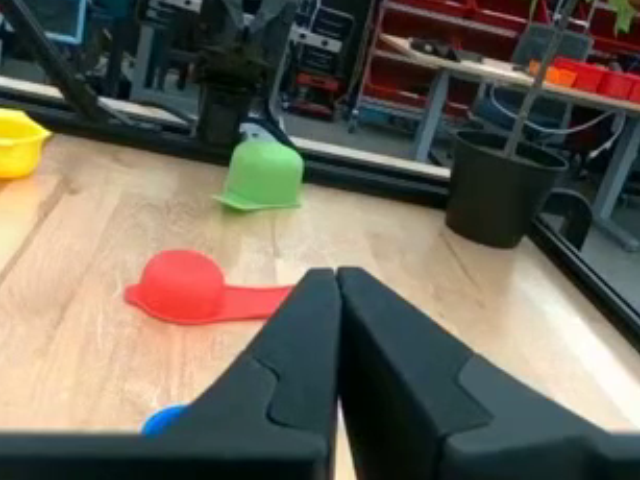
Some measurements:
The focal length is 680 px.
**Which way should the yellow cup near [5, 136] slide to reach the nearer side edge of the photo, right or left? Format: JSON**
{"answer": "left"}

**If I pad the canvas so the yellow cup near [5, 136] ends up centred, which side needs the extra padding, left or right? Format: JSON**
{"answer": "left"}

